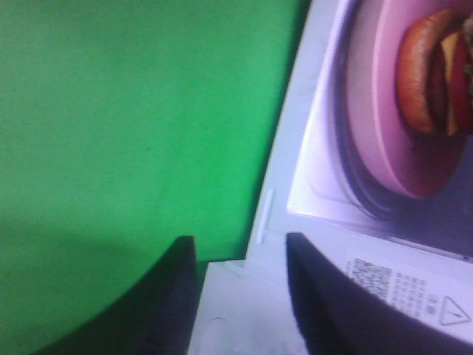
1. Would the green cloth seen at 140,106 be cut away before the middle if you cropped the photo bit by bit from its right side?
No
2. From the camera's view, is it false that the burger seen at 434,68 is to the right of the gripper?
No
3. If the image centre were the origin and the x-axis pointed right, would the microwave seen at 311,166's x value be positive or negative?
Positive
